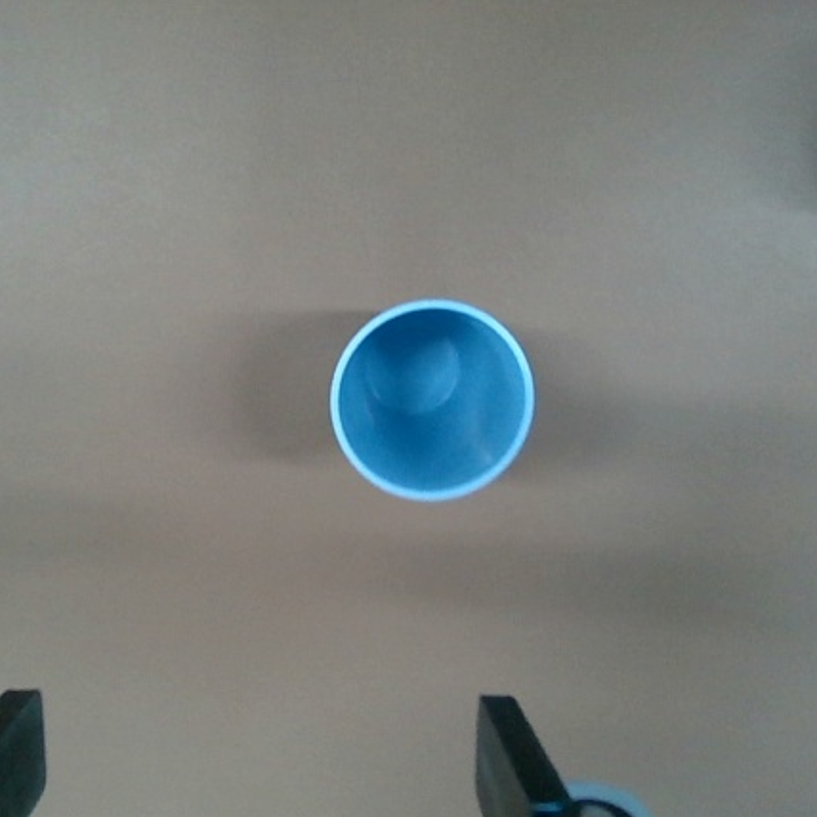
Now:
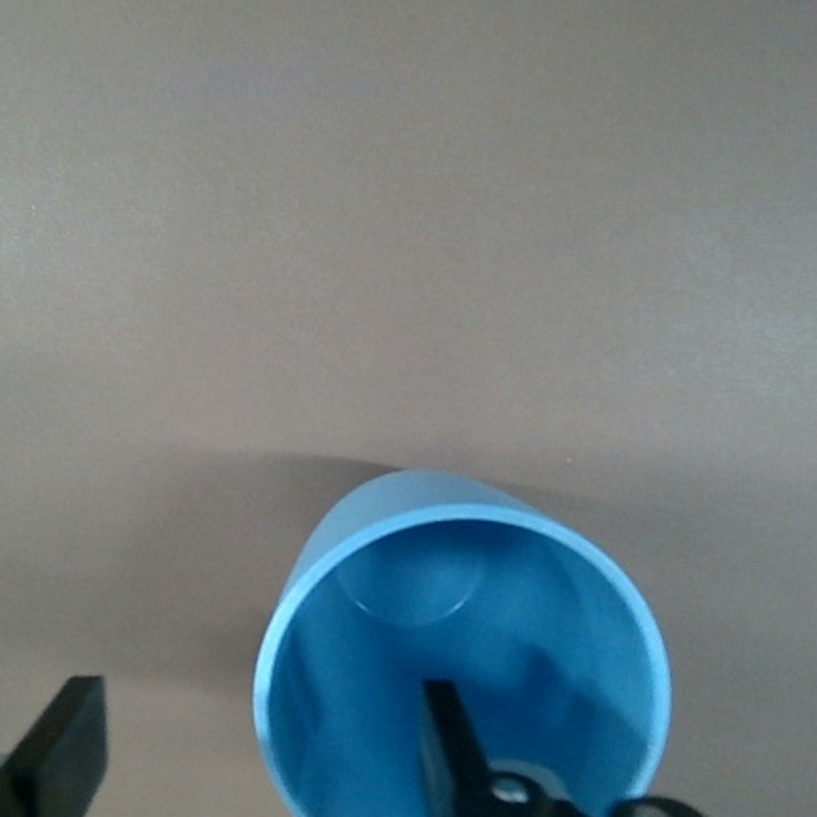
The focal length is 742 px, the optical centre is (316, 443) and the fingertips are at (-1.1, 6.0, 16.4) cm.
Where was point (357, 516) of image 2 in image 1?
[372, 317]
